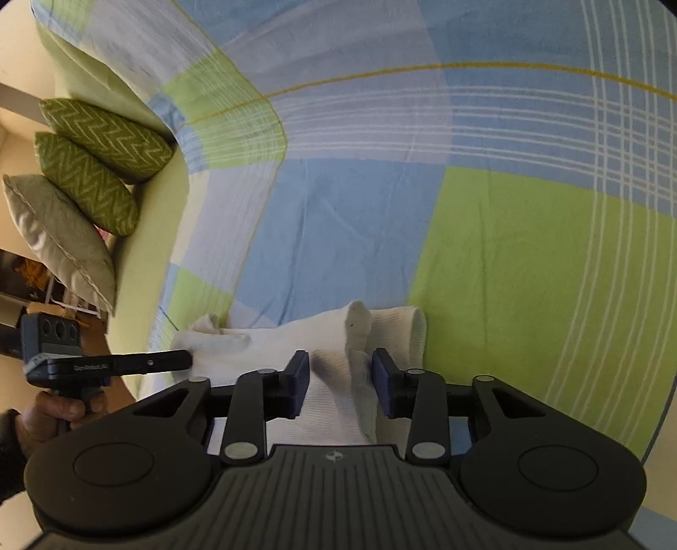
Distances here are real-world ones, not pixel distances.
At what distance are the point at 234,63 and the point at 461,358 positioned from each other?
0.942ft

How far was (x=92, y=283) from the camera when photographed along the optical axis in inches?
22.83

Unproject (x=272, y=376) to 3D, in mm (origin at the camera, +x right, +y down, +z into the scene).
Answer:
(-22, 30, 101)

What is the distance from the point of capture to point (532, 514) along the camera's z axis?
1.32 inches

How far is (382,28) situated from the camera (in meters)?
0.148

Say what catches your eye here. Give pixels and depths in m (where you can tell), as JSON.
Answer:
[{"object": "garment", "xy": [339, 339], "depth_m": 0.149}, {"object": "pale green sofa", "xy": [156, 220], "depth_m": 0.546}, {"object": "grey cushion", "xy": [58, 241]}]

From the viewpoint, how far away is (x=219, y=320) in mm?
294

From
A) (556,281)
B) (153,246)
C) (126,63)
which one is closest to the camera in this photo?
(556,281)

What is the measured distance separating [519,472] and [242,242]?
0.299m

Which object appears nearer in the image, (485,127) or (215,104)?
(485,127)

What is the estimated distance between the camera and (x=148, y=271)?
506 mm

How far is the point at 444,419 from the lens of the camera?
0.070 metres

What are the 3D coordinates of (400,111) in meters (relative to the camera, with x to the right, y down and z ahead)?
(0.045, -0.126, 0.198)

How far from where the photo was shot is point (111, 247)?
77.3cm

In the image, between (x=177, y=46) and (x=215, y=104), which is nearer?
(x=177, y=46)

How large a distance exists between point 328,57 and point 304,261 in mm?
159

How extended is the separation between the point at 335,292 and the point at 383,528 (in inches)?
7.32

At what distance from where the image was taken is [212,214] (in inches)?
14.38
